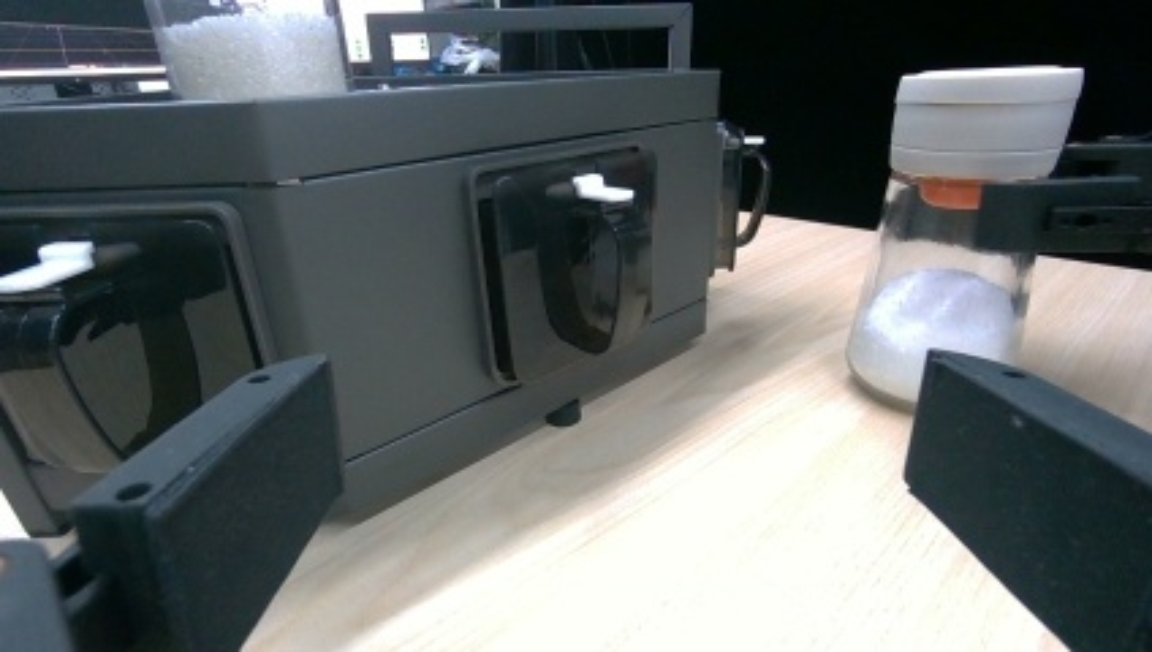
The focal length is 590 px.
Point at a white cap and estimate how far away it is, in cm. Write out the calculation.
Location: (982, 120)
Opposite edges: (987, 69), (987, 177)
Apparent size = 177 − 69 = 108 px
Physical size ≈ 3.5 cm
Distance = focal length × physical size / apparent size = 590 × 3.5 / 108 = 19.1 cm
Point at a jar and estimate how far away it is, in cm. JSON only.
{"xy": [245, 47], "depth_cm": 17.9}
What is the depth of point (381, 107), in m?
0.163
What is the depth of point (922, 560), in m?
0.173
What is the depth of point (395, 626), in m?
0.159
